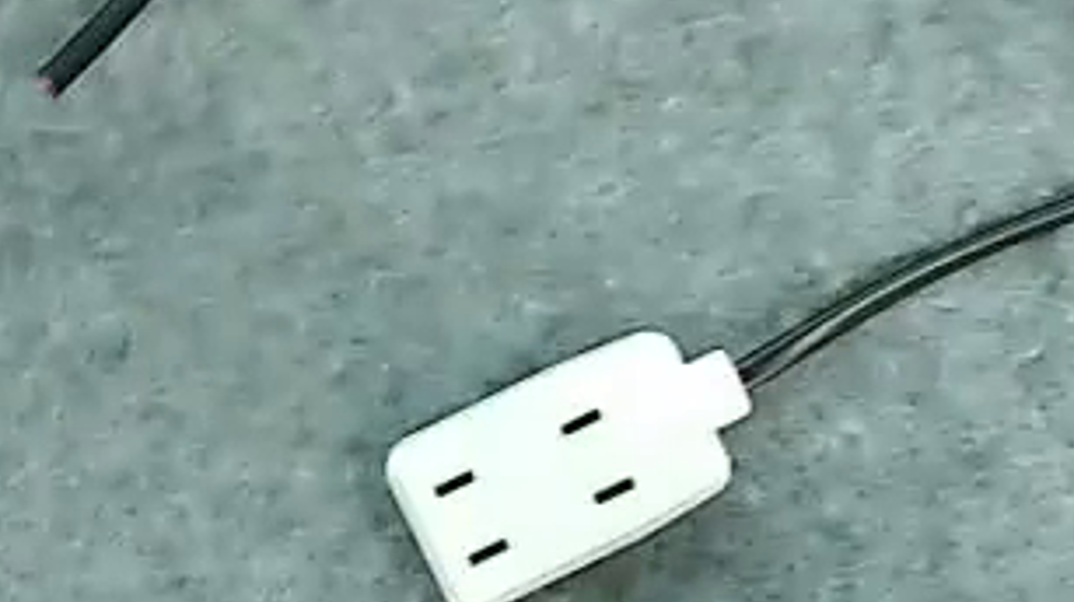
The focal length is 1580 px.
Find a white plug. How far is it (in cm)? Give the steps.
Pixel: (519, 491)
Endpoints: (418, 539), (740, 383)
Apparent size = √((740 - 418)² + (539 - 383)²) = 358 px
Actual size ≈ 5.5 cm
Depth = focal length × actual size / apparent size = 1580 × 5.5 / 358 = 24.3 cm
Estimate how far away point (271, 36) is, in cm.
26.4
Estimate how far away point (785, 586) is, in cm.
26.0
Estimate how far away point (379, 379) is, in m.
0.26
